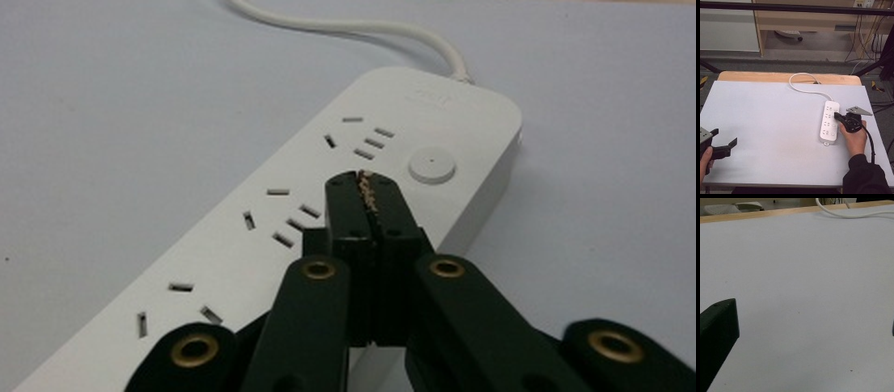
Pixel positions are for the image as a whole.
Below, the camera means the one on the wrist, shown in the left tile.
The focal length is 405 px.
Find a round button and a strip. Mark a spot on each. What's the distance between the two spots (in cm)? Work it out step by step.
Round button: pixel (431, 166), depth ≈ 12.8 cm
Strip: pixel (208, 248), depth ≈ 12.1 cm
Gap in the image plane ≈ 7.3 cm
Depth gap = 12.8 - 12.1 = 0.7 cm
Distance = √(gap in the image plane² + depth gap²) = √(7.3² + 0.7²) = 7.3 cm
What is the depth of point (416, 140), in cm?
14.0
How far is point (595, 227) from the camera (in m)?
0.143
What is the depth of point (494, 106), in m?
0.145
